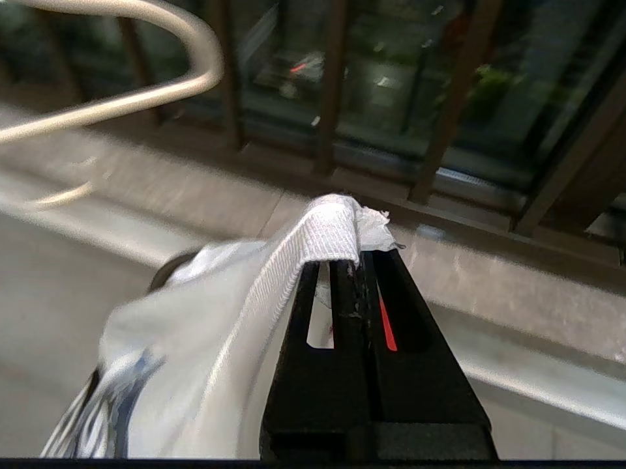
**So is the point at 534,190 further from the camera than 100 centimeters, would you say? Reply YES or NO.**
NO

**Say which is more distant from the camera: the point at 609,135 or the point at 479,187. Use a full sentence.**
From the camera's viewpoint, the farther of the point at 609,135 and the point at 479,187 is the point at 479,187.

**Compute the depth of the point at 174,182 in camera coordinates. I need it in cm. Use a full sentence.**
The picture puts the point at 174,182 at a depth of 60.9 centimeters.

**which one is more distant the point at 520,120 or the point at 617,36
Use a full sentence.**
From the camera's viewpoint, the farther of the point at 520,120 and the point at 617,36 is the point at 520,120.

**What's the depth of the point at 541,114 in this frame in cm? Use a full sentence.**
In camera coordinates, the point at 541,114 has a depth of 43.3 centimeters.

